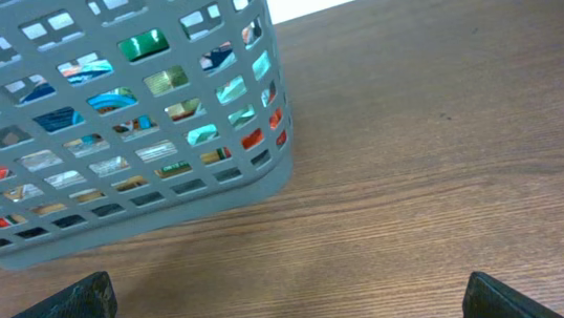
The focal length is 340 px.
Say which is more distant from the camera: the point at column 211, row 257 or the point at column 424, row 280. Reply in plain English.
Answer:
It's the point at column 211, row 257.
So which is further, the point at column 226, row 278 or the point at column 429, row 83? Reply in plain English.
Answer:
The point at column 429, row 83 is more distant.
Tell me the distance from the viewpoint to the point at column 353, row 281. No need to be exact. Reply in plain English.
Answer:
Depth: 0.23 m.
Tell me if the point at column 454, row 143 is farther away than the point at column 472, row 67. (yes/no)
Answer:
no
Distance between the point at column 472, row 67 and the point at column 454, row 143 please
No need to be exact. Reply in plain English.
Answer:
It's about 0.12 m.
